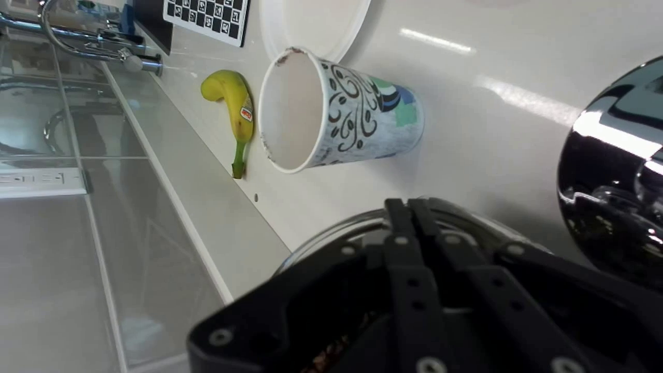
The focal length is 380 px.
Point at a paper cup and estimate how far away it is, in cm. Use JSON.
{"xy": [362, 111], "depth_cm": 25.3}
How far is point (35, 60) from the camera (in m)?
0.888
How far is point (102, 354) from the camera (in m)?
0.302
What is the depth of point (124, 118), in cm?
71.7
